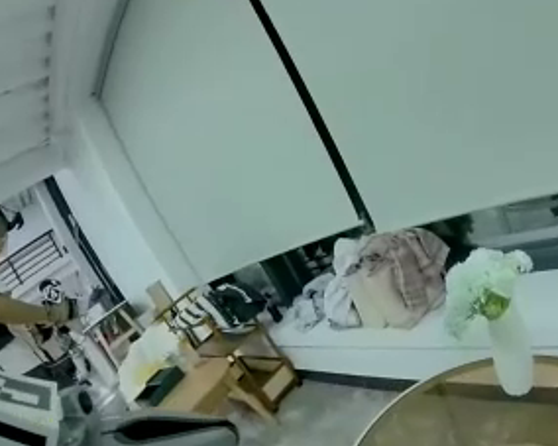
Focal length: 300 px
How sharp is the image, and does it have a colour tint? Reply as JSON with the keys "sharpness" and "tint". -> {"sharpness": "soft", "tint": "greenish"}
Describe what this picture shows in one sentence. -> A tilted view of a bright room shows large pale window blinds above a white ledge piled with fabric, with wooden furniture on the left and white flowers in a vase near a round table on the right.
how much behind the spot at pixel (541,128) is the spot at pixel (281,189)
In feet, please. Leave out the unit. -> 2.7
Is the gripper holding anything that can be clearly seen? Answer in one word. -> No
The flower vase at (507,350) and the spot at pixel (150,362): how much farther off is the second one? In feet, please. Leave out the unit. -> 7.9
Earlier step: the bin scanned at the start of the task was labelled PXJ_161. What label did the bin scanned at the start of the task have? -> It was labelled PXJ_161.
